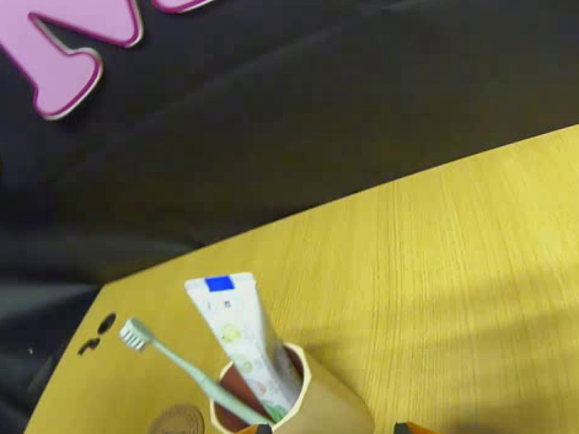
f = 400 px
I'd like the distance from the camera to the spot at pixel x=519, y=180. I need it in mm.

355 millimetres

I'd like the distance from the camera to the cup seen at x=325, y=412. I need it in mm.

207 millimetres

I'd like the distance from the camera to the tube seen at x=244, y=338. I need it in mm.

213 millimetres

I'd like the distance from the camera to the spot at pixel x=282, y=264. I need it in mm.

483 millimetres

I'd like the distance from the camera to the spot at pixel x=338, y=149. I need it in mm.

453 millimetres

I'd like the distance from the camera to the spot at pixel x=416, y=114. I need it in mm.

402 millimetres

